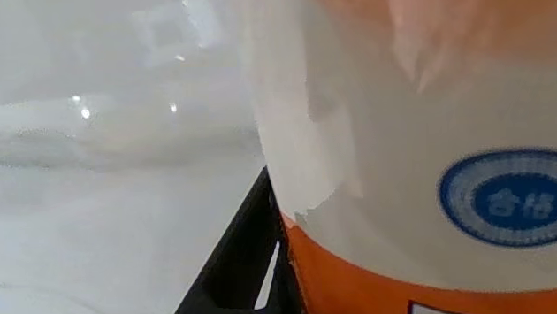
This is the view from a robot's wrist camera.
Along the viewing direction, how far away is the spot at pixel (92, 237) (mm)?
Looks like 471 mm.
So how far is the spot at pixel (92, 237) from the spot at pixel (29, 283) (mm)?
Best guess: 72 mm.
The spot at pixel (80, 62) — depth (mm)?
Around 393 mm.
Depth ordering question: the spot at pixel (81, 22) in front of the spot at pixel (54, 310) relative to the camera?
Yes
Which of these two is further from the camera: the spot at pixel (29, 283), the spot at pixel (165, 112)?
Farther: the spot at pixel (29, 283)
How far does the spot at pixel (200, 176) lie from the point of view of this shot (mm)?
The camera is 444 mm from the spot at pixel (200, 176).
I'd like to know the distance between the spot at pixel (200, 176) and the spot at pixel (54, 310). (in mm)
I get 188 mm.
